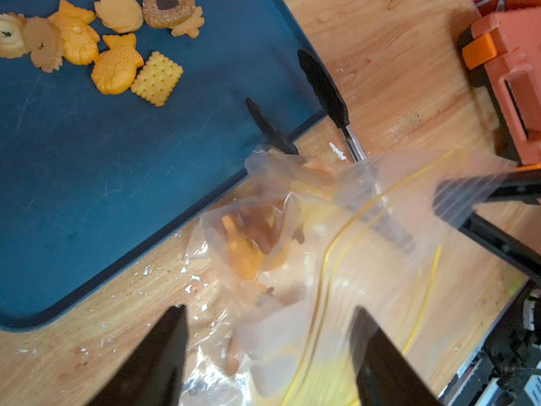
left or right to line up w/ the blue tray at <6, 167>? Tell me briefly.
Compared with the jaws, the blue tray at <6, 167> is off to the left.
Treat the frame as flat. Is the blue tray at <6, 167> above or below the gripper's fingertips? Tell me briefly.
The blue tray at <6, 167> appears above the gripper's fingertips in the frame.
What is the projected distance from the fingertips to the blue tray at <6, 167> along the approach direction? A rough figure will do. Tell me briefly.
The axial distance from the jaws to the blue tray at <6, 167> is 14 cm.
